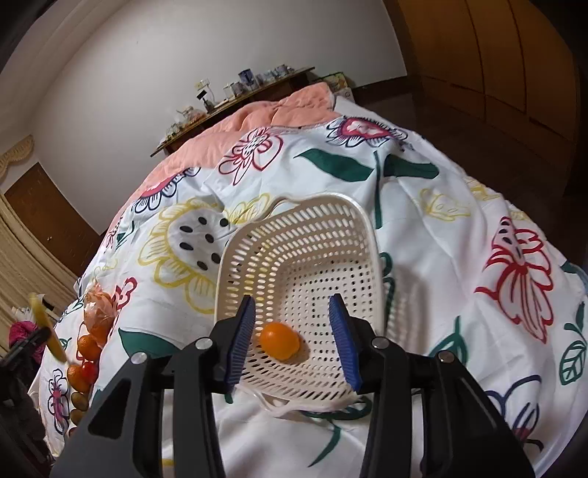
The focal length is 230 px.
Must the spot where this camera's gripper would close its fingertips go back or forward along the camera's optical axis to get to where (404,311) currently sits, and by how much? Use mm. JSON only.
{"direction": "forward", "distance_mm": 39}

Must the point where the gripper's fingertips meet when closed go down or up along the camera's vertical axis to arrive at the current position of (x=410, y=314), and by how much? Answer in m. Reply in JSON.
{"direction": "down", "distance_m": 0.024}

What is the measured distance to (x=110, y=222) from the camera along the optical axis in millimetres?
2998

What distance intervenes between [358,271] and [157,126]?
3.160 m

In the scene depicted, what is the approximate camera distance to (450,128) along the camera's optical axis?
1394mm

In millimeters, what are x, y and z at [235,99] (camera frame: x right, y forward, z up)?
(-603, 2013, 1519)

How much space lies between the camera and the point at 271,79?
211.8 cm

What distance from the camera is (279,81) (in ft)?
6.171

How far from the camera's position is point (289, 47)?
1958mm

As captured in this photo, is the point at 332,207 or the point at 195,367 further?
the point at 332,207

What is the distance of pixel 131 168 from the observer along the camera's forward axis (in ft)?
8.363

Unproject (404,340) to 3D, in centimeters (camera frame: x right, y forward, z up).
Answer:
(9.1, 15.5, -7.9)

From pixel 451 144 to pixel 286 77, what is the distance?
1.686 metres

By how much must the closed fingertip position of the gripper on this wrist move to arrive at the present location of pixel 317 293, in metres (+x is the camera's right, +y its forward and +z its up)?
(0.025, 0.105, -0.018)

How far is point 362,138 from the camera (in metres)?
0.409

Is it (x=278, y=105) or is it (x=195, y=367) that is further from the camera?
(x=278, y=105)

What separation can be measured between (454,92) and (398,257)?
2.007 m

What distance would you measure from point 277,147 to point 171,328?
375mm

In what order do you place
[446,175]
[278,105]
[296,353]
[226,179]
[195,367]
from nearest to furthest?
[195,367], [296,353], [446,175], [226,179], [278,105]

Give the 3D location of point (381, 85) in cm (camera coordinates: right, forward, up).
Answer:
(124.2, 240.7, 217.9)

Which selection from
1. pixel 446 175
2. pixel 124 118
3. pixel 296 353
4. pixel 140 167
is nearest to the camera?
pixel 296 353

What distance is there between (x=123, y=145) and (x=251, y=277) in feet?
11.069

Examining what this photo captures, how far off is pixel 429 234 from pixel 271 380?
0.224 meters

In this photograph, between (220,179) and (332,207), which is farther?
(220,179)

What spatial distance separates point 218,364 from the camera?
0.225 ft

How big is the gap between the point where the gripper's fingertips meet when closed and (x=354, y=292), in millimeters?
103

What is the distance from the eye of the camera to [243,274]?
24.7 cm
